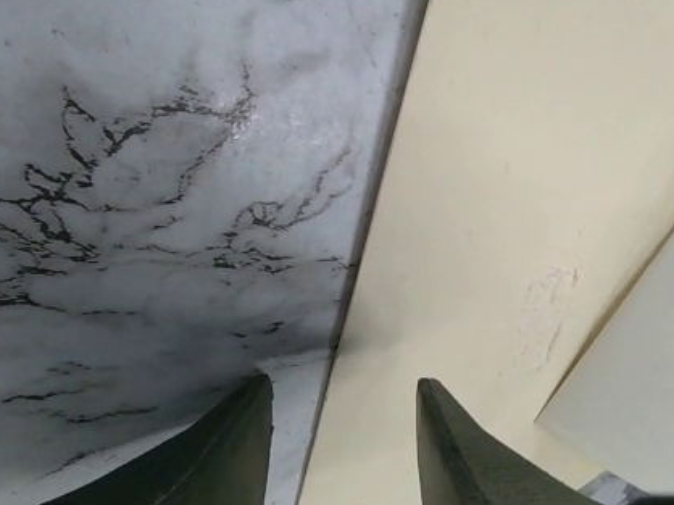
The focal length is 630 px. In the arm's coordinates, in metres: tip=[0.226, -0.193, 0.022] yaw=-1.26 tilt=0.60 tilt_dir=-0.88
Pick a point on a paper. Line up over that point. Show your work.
Paper: at (594, 65)
Spot straight below the gripper: (317, 361)
Gap right in the picture ≈ 0.075 m
Gap up in the picture ≈ 0.061 m
Picture right, in the arm's axes = (cos(yaw), sin(yaw)) = (cos(-1.26), sin(-1.26)) = (0.306, -0.952)
Picture up, in the arm's axes = (-sin(yaw), cos(yaw)) = (0.952, 0.306)
Move = gap right × picture right + gap up × picture up = 0.075 × (0.306, -0.952) + 0.061 × (0.952, 0.306) = (0.081, -0.053) m
Target = tip + move = (0.226, -0.193) + (0.081, -0.053) = (0.307, -0.246) m
Distance to move = √(0.081² + (-0.053)²) = 0.097 m
Lined up before moving (within 0.02 m)? 0.097 ≥ 0.02, so no
